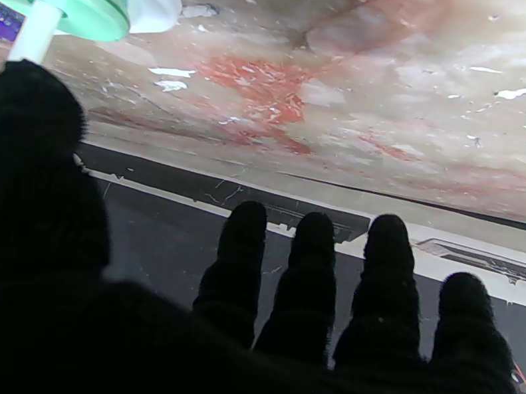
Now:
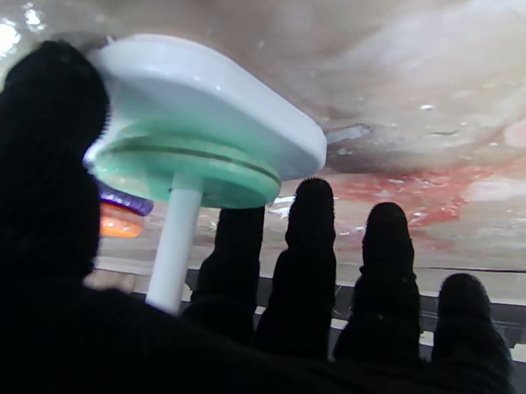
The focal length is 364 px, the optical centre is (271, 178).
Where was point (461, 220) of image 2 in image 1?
[305, 122]
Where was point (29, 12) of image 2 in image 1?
out of view
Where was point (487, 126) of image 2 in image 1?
[293, 29]
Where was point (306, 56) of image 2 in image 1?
out of view
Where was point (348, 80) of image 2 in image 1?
out of view
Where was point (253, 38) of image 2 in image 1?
out of view
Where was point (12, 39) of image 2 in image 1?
out of view
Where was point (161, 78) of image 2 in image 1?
out of view
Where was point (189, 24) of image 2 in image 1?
out of view
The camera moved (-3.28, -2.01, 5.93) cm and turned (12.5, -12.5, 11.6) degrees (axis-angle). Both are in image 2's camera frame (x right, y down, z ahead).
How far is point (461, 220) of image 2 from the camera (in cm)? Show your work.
Same point in image 1: (305, 122)
Lens distortion: small
Without the rotation = (305, 122) rotated by (-12.5, 12.5, -11.6) degrees = (383, 187)
Disparity in x = 383 - 461 = -78 px
Pixels from centre = 383 - 271 = 112 px
Depth = (focal length · move right - pixels from centre · move ahead) / disparity = (364 · (-3.28) - 112 · 5.93) / (-78) = (-1193.92 - 664.16) / (-78) = -1858.08 / (-78) = 23.8 cm
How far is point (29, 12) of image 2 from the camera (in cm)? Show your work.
Same point in image 1: out of view, so can't triangulate
Estimated depth ≈ 8.5 cm
